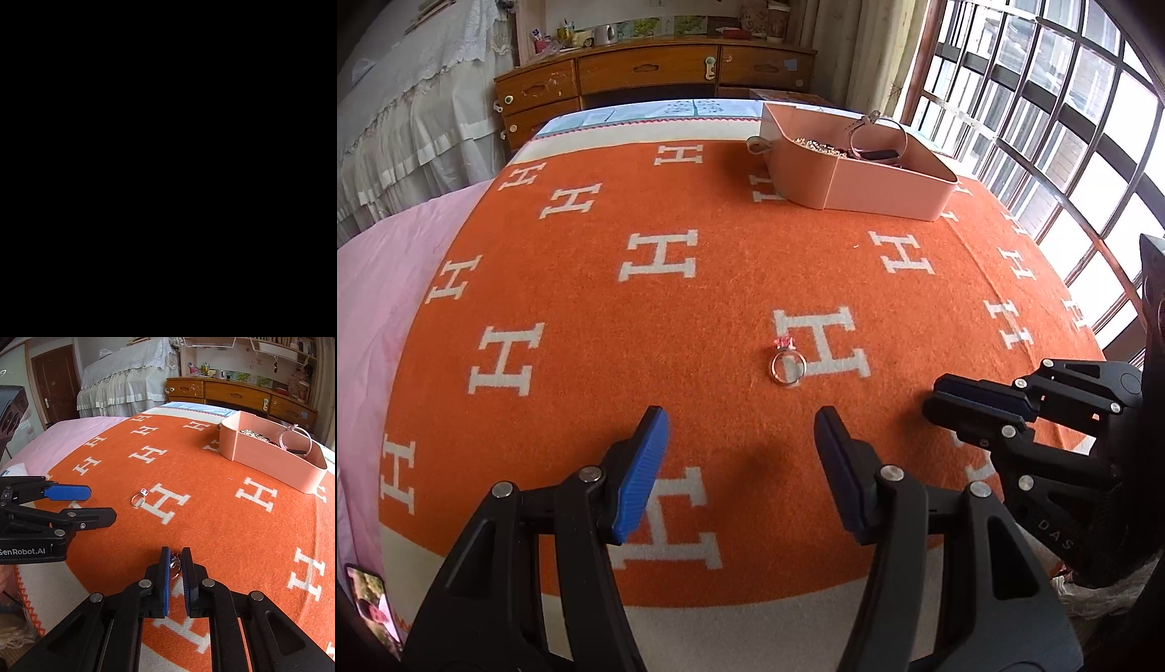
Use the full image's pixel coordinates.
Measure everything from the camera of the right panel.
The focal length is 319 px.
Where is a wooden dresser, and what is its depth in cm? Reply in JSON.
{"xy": [659, 77], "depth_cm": 83.4}
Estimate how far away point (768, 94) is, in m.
0.78
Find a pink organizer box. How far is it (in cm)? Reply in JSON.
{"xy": [859, 171], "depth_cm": 20.9}
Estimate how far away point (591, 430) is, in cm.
12.6
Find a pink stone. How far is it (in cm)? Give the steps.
Position in the image: (787, 363)
Edges: (775, 346), (798, 383)
Span in pixels = sqrt((798 - 775)**2 + (383 - 346)**2) = 44 px
True span ~ 2.2 cm
Depth = focal length * true span / span in pixels = 319 * 2.2 / 44 = 16.0 cm
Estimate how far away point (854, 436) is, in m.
0.13
